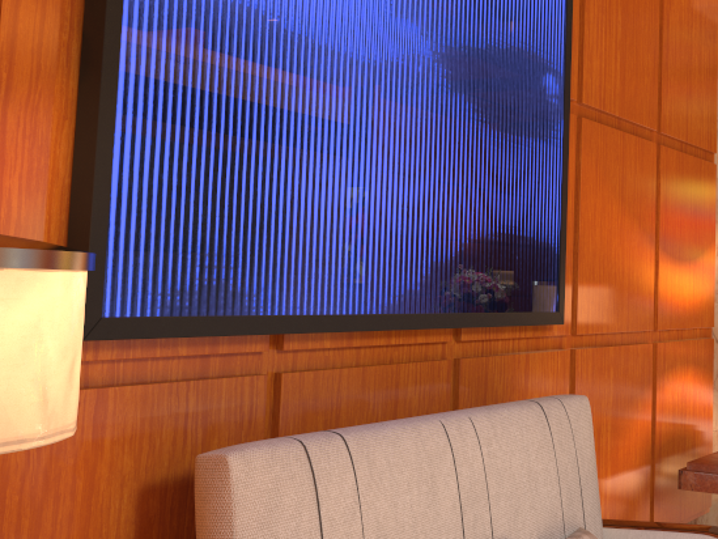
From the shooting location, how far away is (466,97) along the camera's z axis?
3.16 meters

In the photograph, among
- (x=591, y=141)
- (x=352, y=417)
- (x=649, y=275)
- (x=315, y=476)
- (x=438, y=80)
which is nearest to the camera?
(x=315, y=476)

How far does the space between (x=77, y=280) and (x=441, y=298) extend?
2.02 m

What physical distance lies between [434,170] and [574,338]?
3.93 ft

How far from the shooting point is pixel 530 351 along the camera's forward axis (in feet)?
12.1

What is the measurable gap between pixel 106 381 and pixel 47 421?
118 centimetres

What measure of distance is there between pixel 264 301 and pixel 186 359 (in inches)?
7.9

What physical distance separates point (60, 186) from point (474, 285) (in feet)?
4.69

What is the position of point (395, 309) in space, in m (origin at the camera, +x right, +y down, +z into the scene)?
(0.09, 0.10, 2.90)

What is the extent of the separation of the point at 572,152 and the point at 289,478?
2.01 m

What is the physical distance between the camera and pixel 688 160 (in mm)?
4889

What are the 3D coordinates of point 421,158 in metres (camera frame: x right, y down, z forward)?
(0.16, -0.28, 2.98)

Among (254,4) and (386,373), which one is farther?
(386,373)

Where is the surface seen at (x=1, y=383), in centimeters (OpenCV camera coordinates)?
(-30, 9, 101)

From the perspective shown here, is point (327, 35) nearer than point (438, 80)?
Yes

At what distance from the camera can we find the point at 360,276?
9.09 ft

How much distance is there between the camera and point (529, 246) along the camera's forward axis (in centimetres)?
351

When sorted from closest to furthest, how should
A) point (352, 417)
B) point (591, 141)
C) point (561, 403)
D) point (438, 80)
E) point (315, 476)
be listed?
point (315, 476), point (352, 417), point (438, 80), point (561, 403), point (591, 141)

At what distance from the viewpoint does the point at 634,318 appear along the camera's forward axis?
439 cm

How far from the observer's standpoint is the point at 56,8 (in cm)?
206

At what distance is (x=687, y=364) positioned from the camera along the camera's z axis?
4908mm

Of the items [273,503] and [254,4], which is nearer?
[273,503]

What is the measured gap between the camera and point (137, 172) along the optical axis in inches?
85.4
